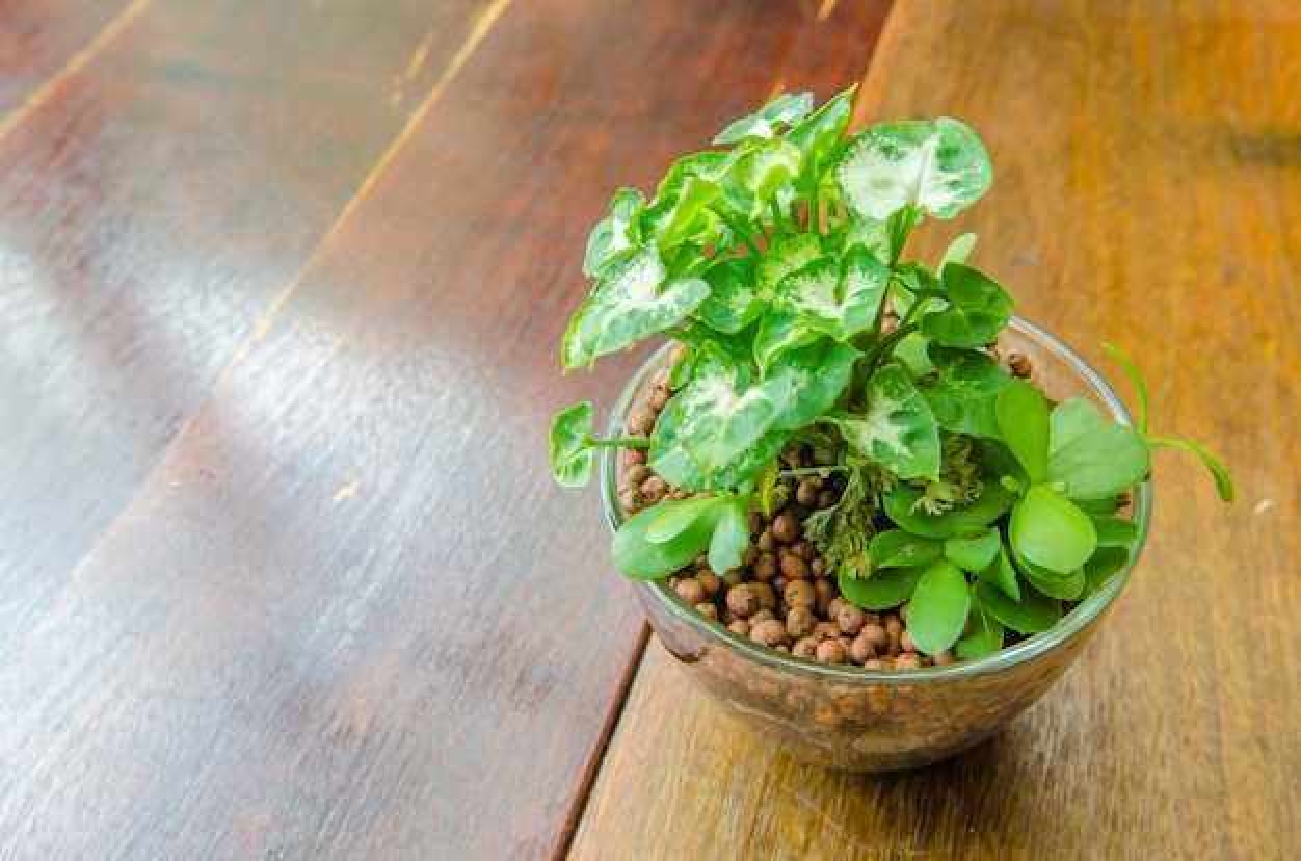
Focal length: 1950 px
The range from the camera to the glass bowl is 49.2 centimetres.
Measured from the camera, the glass rim is 48.3 centimetres away.
Looking at pixel (1006, 477) and pixel (649, 662), the one further back is pixel (649, 662).
Taking depth into account, the glass rim seen at (900, 674) and the glass bowl seen at (880, 697) are 1.2 centimetres apart.
The camera sees the potted plant seen at (851, 439) at a depth of 47.5 centimetres.
The picture puts the thick green leaf seen at (913, 169) at a depth of 46.9 centimetres.
From the viewpoint of this photo, the green stem seen at (1204, 458) is 49.8 centimetres away.
The actual distance between the potted plant seen at (851, 439) and the thick green leaf seen at (913, 169) is close to 6.7 centimetres.
